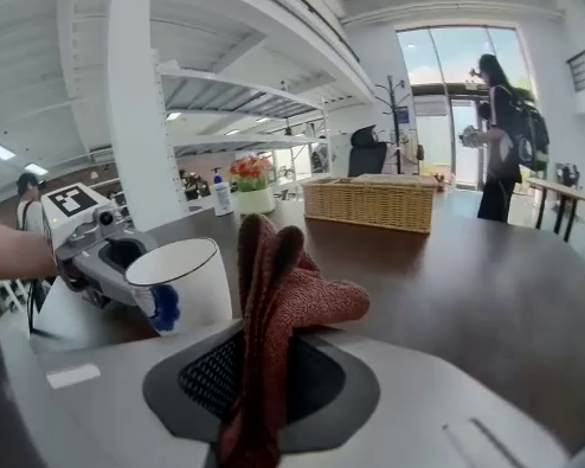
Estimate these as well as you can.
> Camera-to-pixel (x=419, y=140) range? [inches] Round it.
183 in.
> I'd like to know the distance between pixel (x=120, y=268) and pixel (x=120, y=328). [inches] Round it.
4 in.
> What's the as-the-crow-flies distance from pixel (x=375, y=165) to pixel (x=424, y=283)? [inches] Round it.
53 in.
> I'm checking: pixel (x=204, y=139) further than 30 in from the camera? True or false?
True.
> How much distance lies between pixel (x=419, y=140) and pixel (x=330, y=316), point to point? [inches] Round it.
264 in.
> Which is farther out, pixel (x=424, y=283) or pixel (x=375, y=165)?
Pixel (x=375, y=165).
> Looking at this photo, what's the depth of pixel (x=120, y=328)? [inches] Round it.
6 in.
